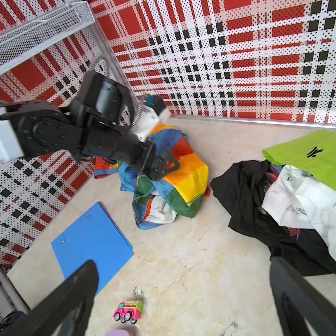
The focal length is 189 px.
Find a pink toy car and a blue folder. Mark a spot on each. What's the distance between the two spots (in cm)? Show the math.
Pink toy car: at (128, 311), depth ≈ 36.1 cm
Blue folder: at (92, 245), depth ≈ 51.0 cm
Offset across the image ≈ 15.3 cm
Depth offset = 51.0 − 36.1 = 14.9 cm
Straight-line distance = √(offset across the image² + depth offset²) = √(15.3² + 14.9²) = 21.4 cm
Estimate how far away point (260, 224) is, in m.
0.395
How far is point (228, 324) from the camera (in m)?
0.329
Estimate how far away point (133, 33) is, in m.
0.657
